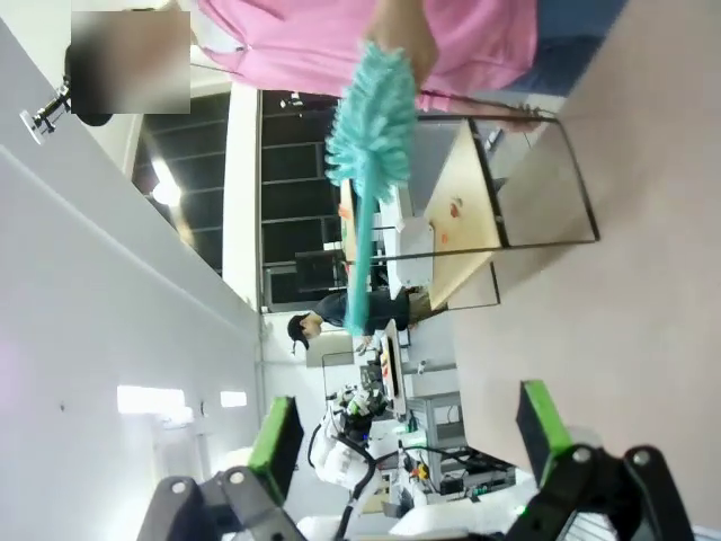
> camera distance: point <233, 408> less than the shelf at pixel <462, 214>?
no
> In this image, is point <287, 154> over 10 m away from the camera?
no
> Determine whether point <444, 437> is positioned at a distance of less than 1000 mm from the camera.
no
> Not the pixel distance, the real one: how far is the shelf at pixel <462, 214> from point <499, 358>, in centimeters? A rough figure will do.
approx. 43 cm
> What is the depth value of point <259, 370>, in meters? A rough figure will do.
approx. 6.41 m
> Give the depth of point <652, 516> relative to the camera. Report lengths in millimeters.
approx. 59 mm
